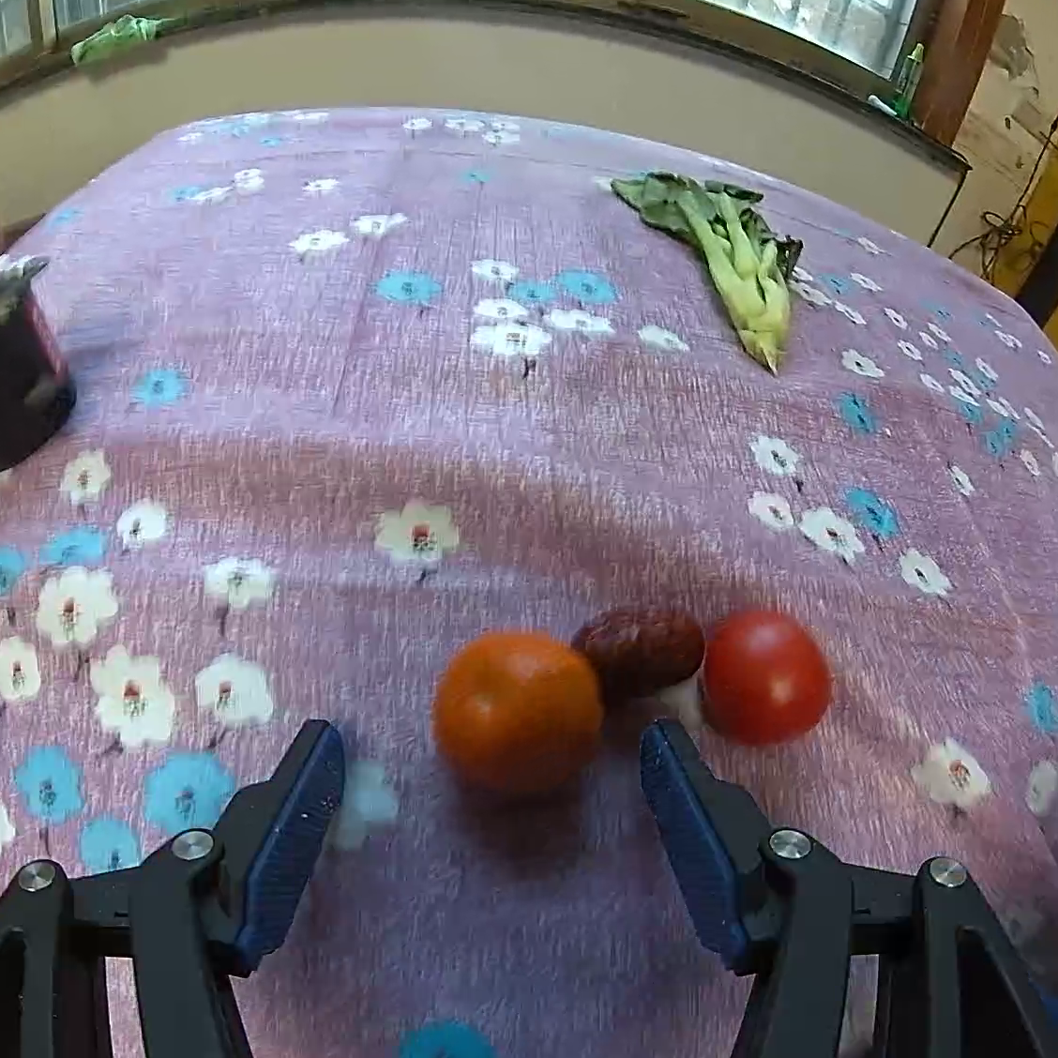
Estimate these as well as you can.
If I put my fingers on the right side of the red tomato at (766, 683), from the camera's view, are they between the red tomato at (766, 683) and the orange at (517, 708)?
no
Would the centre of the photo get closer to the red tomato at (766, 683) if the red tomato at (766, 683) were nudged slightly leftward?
yes
